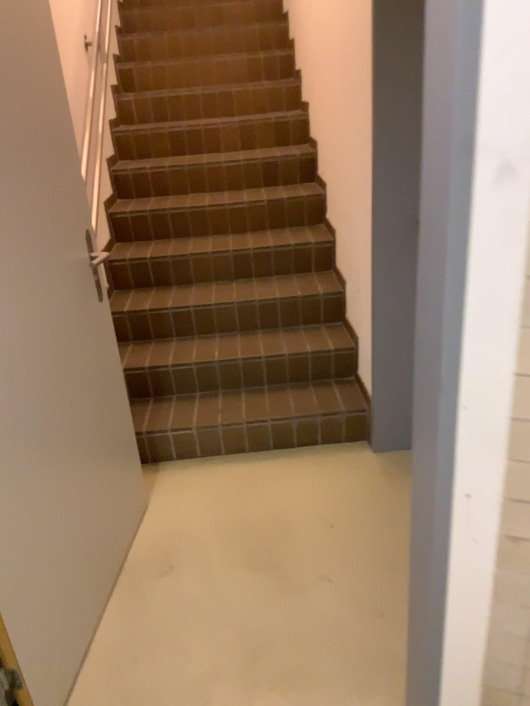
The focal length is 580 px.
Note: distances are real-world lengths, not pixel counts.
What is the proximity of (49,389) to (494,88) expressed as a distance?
1.19 metres

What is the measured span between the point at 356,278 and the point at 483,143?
5.76ft

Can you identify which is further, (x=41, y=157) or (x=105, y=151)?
(x=105, y=151)

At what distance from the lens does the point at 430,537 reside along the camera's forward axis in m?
1.02

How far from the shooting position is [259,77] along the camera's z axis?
3.88 meters

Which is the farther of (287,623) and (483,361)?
(287,623)

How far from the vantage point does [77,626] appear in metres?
1.59

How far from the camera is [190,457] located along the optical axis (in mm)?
2471

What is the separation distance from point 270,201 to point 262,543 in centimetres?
189

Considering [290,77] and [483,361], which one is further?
[290,77]

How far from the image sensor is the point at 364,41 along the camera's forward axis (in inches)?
76.1

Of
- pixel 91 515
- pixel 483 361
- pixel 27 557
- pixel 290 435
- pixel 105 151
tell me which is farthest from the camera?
pixel 105 151

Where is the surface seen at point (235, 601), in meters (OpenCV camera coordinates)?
(-0.09, 0.79, 1.79)

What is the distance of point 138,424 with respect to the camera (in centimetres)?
249

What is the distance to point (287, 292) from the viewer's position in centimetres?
283

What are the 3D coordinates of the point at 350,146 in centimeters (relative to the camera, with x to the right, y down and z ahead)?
(34, -78, 227)

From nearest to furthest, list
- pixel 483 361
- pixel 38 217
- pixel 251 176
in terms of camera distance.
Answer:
pixel 483 361
pixel 38 217
pixel 251 176

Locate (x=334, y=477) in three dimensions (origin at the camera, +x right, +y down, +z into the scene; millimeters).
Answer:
(279, 524, 2318)

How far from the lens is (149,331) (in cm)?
281

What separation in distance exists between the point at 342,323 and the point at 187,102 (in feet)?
6.13

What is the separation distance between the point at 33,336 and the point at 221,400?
1256 mm

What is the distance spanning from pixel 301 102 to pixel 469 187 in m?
3.16

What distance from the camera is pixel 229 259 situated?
3000mm
